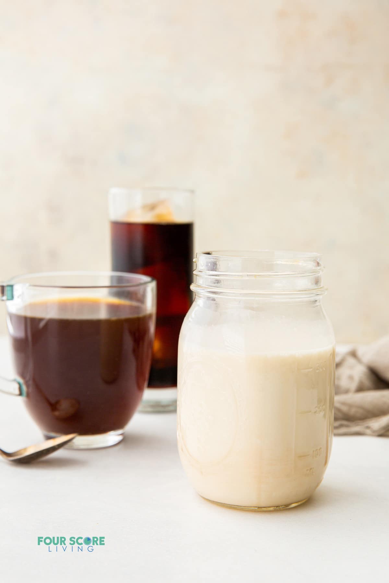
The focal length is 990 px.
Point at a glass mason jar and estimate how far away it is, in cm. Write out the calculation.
Position in the image: (256, 380)
Opposite edges: (254, 508), (258, 252)
Size in pixels = √((258 − 254)² + (508 − 252)²) = 256 px
Physical size ≈ 12.6 cm
Distance from the camera = focal length × physical size / size in pixels = 990 × 12.6 / 256 = 48.7 cm
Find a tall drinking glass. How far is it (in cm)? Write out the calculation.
Position in the image: (159, 259)
Opposite edges: (150, 189), (170, 410)
Size in pixels = √((170 − 150)² + (410 − 189)²) = 222 px
Physical size ≈ 15.0 cm
Distance from the camera = focal length × physical size / size in pixels = 990 × 15.0 / 222 = 66.9 cm
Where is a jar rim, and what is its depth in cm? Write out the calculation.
Position in the image: (258, 271)
Opposite edges: (194, 271), (320, 273)
Size in pixels = √((320 − 194)² + (273 − 271)²) = 126 px
Physical size ≈ 6.3 cm
Distance from the camera = focal length × physical size / size in pixels = 990 × 6.3 / 126 = 49.5 cm
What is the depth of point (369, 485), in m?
0.531
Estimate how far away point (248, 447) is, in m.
0.479
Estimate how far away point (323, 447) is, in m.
0.494
